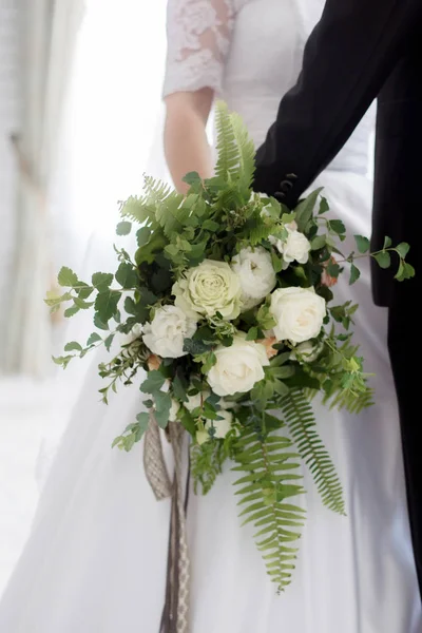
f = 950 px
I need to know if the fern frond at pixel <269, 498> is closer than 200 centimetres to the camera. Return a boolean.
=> true
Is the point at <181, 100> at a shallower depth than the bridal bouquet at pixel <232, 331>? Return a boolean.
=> false
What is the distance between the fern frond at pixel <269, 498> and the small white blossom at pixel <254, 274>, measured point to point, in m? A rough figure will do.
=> approximately 0.24 metres
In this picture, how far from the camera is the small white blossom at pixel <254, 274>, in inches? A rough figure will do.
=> approximately 40 inches
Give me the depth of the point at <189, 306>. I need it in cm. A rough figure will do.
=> approximately 100 centimetres
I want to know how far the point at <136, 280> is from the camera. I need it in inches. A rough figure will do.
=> approximately 41 inches
